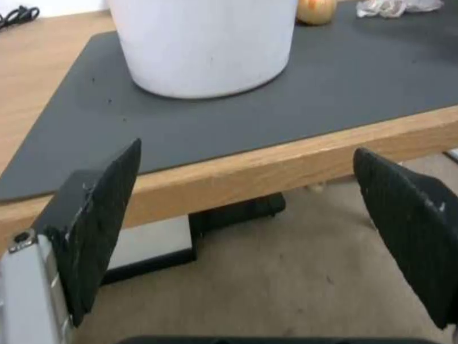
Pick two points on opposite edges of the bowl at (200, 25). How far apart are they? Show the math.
Physical size ≈ 18.3 cm
Edges: (115, 25), (294, 25)
Size in the image = 294 − 115 = 179 px
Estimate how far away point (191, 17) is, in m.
0.239
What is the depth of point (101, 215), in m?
0.094
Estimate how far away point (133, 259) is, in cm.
111.5
